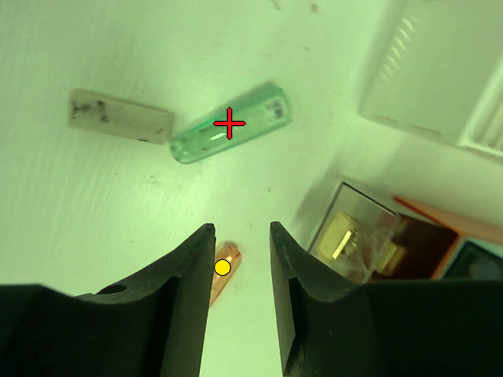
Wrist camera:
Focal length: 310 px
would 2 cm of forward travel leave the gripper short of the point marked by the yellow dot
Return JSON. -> {"estimate": true}
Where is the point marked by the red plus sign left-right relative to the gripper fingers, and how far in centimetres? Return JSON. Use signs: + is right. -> {"right_cm": -1.0}
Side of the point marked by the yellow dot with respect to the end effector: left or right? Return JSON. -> {"estimate": "left"}
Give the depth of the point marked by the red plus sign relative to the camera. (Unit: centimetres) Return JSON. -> {"estimate_cm": 20.1}
